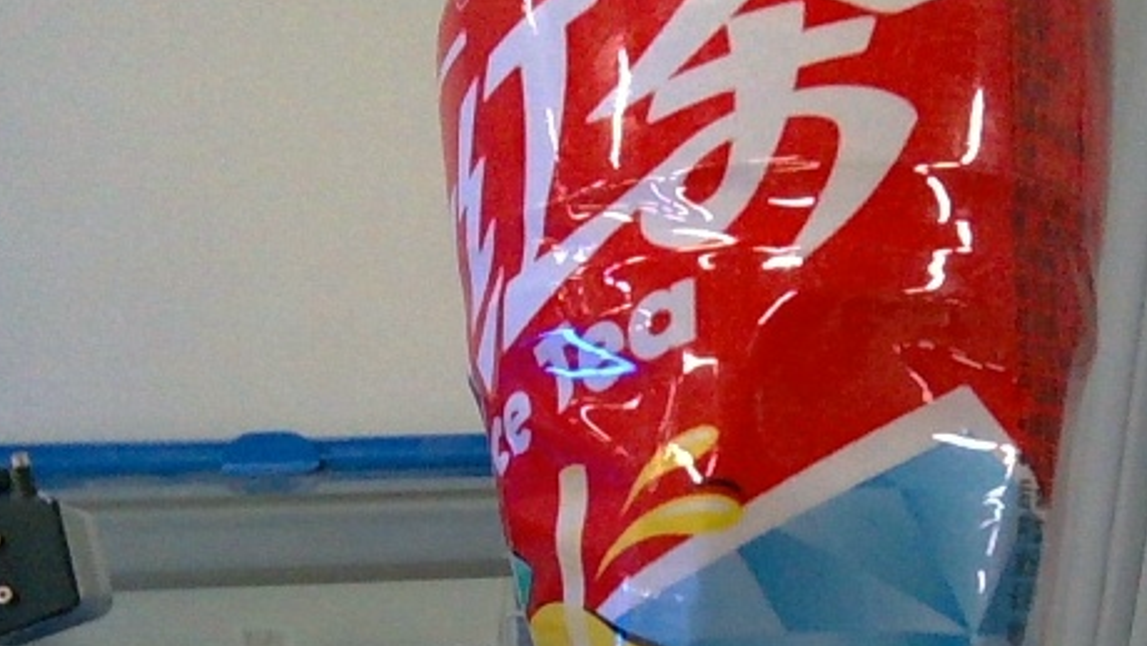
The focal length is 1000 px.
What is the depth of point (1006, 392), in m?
0.07
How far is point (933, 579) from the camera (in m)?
0.07
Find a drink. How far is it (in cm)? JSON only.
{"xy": [779, 357], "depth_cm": 6.6}
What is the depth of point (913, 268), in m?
0.07
